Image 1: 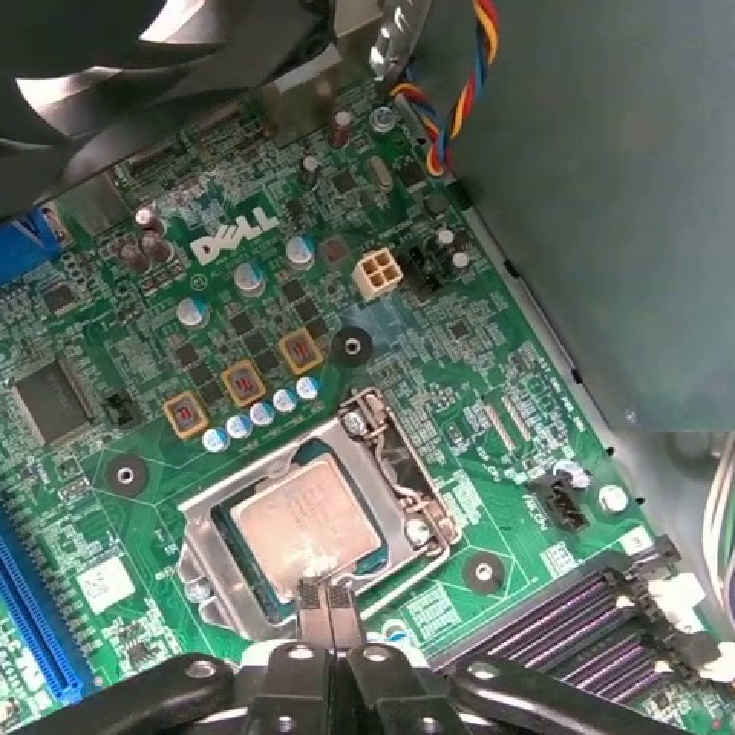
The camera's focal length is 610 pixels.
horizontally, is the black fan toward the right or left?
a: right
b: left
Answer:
b
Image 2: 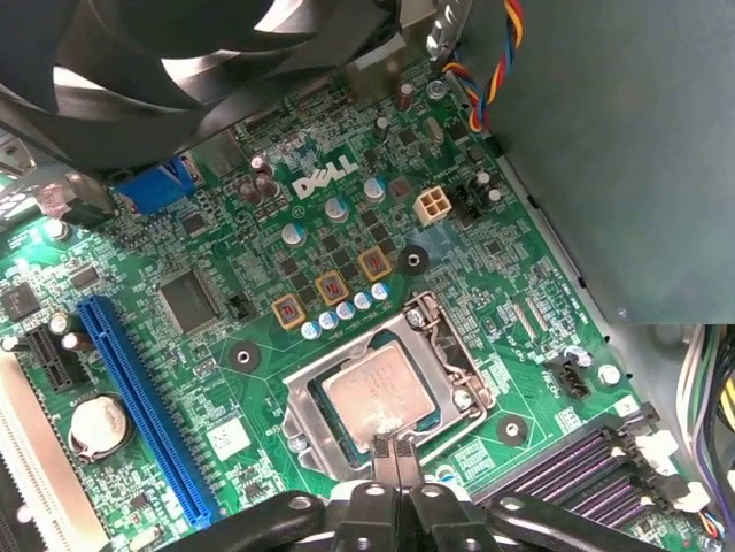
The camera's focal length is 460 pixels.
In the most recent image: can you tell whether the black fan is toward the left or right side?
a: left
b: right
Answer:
a
